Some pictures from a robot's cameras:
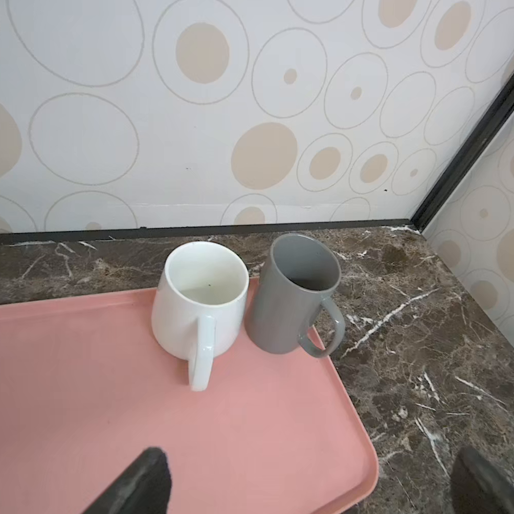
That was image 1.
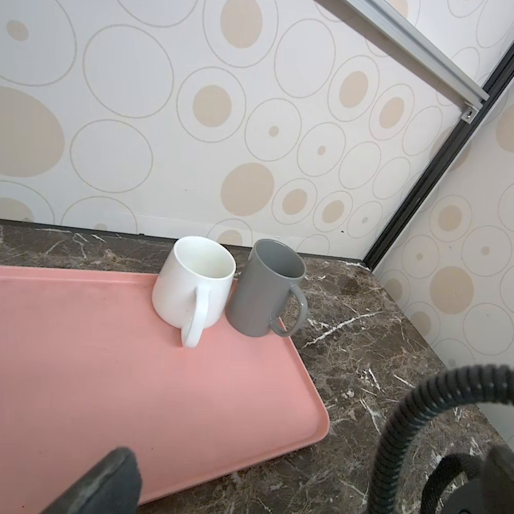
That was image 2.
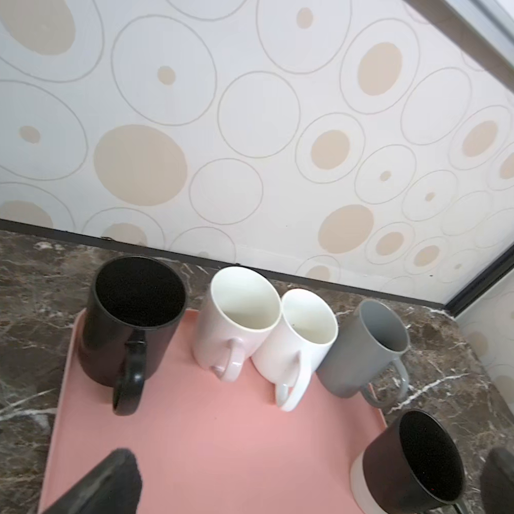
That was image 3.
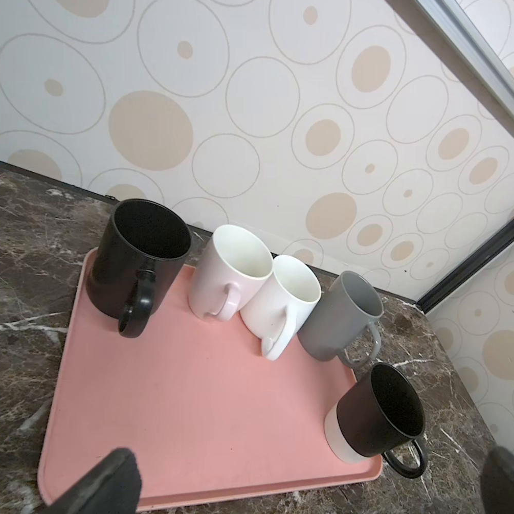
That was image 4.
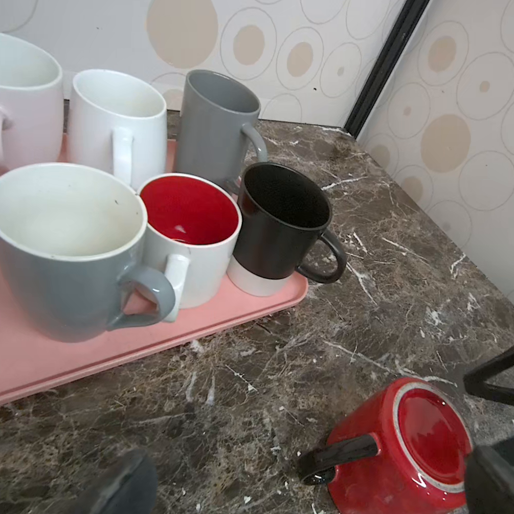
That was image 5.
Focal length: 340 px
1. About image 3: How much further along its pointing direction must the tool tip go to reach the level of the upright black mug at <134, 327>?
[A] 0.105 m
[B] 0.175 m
[B] 0.175 m
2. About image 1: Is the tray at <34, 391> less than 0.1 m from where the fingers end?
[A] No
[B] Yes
[A] No
